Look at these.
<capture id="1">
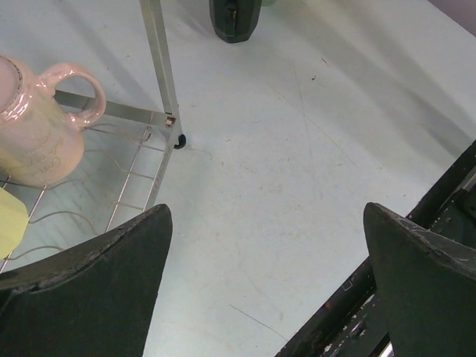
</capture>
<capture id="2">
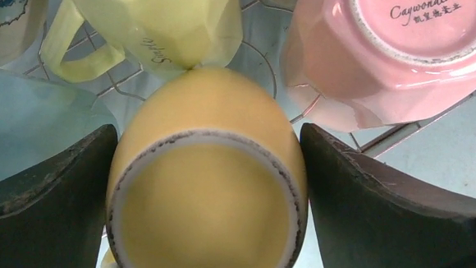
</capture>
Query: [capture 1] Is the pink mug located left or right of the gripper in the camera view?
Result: left
